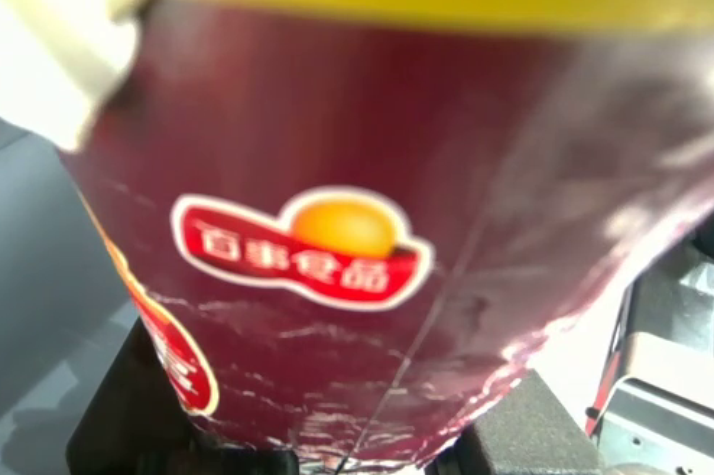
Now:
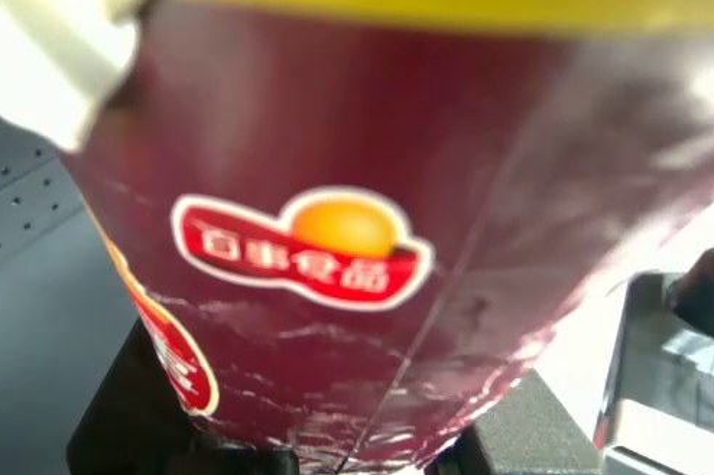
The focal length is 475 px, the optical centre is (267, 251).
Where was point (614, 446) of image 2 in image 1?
[625, 379]
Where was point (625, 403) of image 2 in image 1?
[638, 335]
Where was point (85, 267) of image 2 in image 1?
[57, 175]
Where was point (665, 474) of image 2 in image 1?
[680, 405]
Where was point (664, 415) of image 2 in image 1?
[680, 346]
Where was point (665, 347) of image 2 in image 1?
[682, 281]
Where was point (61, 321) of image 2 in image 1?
[28, 227]
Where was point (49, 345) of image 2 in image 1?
[14, 251]
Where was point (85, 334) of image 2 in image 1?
[55, 240]
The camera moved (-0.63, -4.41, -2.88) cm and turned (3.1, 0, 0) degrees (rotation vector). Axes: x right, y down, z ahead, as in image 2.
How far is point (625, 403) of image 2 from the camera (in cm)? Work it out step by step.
Same point in image 1: (638, 335)
Lens distortion: small
Without the rotation = (638, 335) rotated by (-3.1, 0, 0) degrees = (642, 362)
Shift in y = 362 - 403 = -41 px
Pixels from centre = 362 - 251 = 111 px
Depth = (focal length · move down - pixels from centre · move ahead) / shift = (475 · (-4.41) - 111 · (-2.88)) / (-41) = (-2094.75 - (-319.68)) / (-41) = -1775.07 / (-41) = 43.3 cm
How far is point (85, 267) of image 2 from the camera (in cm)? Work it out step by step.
Same point in image 1: (57, 175)
Lens distortion: small
Without the rotation = (57, 175) rotated by (-3.1, 0, 0) degrees = (58, 201)
Shift in y = 201 - 267 = -66 px
Pixels from centre = 201 - 251 = -50 px
Depth = (focal length · move down - pixels from centre · move ahead) / shift = (475 · (-4.41) - (-50) · (-2.88)) / (-66) = (-2094.75 - 144) / (-66) = -2238.75 / (-66) = 33.9 cm
